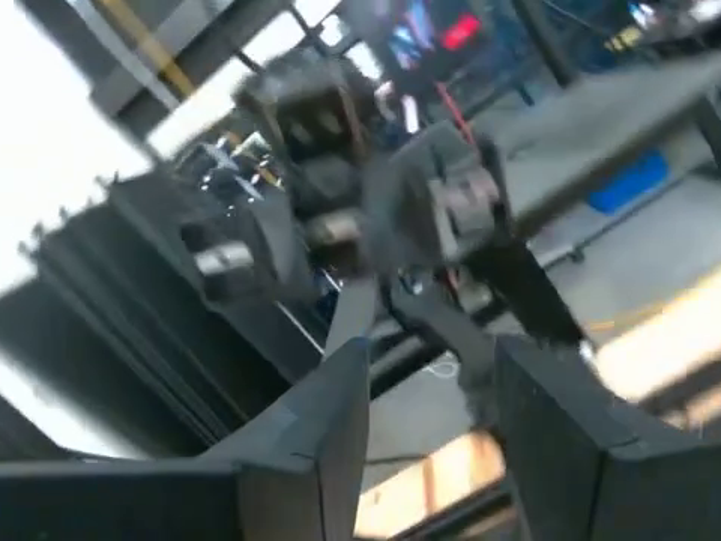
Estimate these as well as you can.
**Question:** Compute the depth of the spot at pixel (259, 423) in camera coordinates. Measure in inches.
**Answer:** 2.6

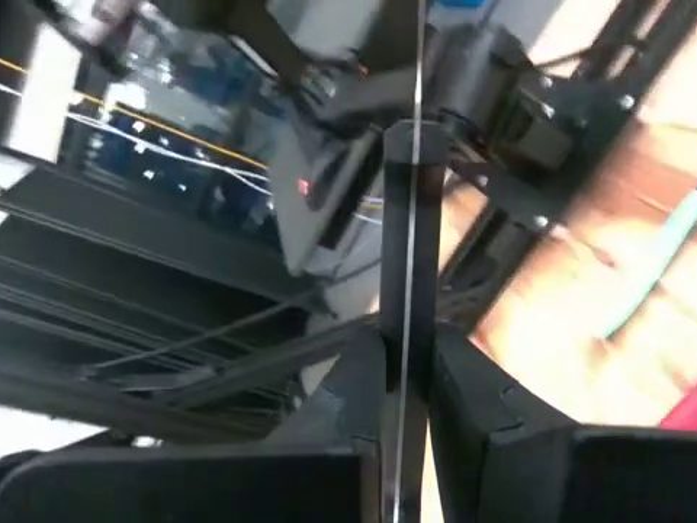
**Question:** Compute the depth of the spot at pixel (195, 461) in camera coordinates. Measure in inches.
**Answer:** 1.3

